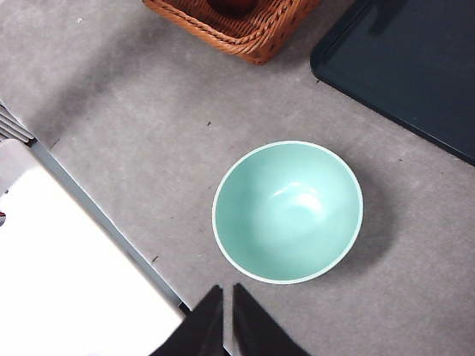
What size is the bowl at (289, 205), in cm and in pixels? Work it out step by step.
Real size: about 12.3 cm
Opposite edges: (212, 212), (362, 212)
Apparent size = 362 - 212 = 150 px
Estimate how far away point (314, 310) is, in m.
0.326
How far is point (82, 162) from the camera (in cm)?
46.8
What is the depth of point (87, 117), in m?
0.492
